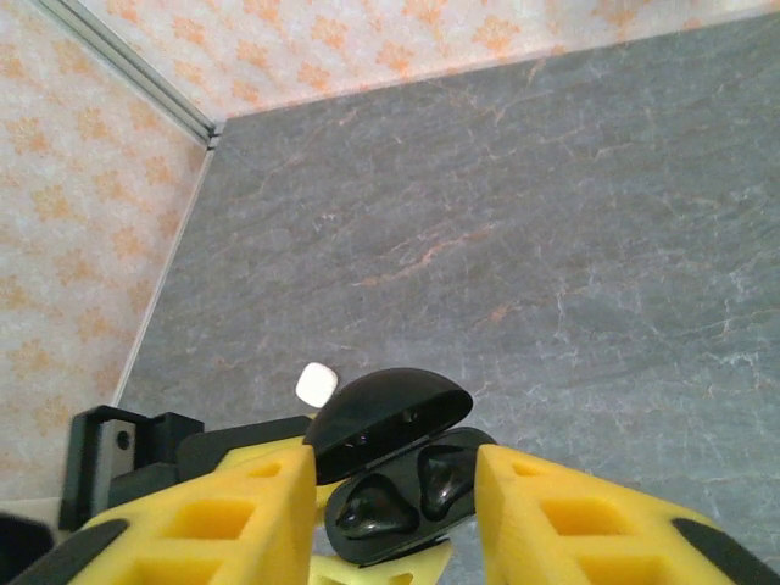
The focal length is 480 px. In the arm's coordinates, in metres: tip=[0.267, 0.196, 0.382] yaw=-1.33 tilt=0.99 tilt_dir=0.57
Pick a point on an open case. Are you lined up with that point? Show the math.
Open case: at (408, 535)
Spot straight below the gripper: (441, 477)
Offset right in the picture ≈ -0.011 m
Offset up in the picture ≈ -0.012 m
Picture right, in the arm's axes = (cos(yaw), sin(yaw)) = (cos(-1.33), sin(-1.33)) = (0.238, -0.971)
Picture up, in the arm's axes = (-sin(yaw), cos(yaw)) = (0.971, 0.238)
Move = offset right × picture right + offset up × picture up = -0.011 × (0.238, -0.971) + (-0.012) × (0.971, 0.238) = (-0.014, 0.008) m
Goal = tip + move = (0.267, 0.196) + (-0.014, 0.008) = (0.253, 0.204) m
Length of the move = √((-0.014)² + 0.008²) = 0.016 m
Lined up (within 0.02 m)? 0.016 < 0.02, so yes
